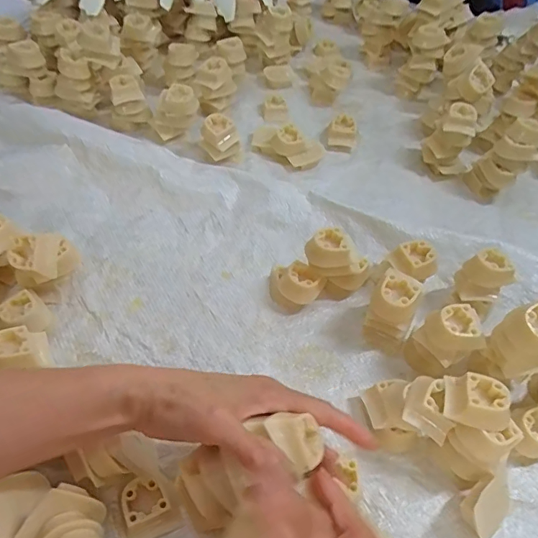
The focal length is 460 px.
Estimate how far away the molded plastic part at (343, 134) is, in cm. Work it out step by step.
Edge pixels: (343, 113), (343, 151)
Real size: about 4.8 cm
Size in the image = 151 - 113 = 38 px
Distance = focal length * real size / size in the image = 460 * 4.8 / 38 = 58.1 cm
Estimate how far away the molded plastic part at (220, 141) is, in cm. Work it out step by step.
Edge pixels: (218, 112), (218, 163)
Real size: about 5.9 cm
Size in the image = 163 - 112 = 51 px
Distance = focal length * real size / size in the image = 460 * 5.9 / 51 = 53.2 cm
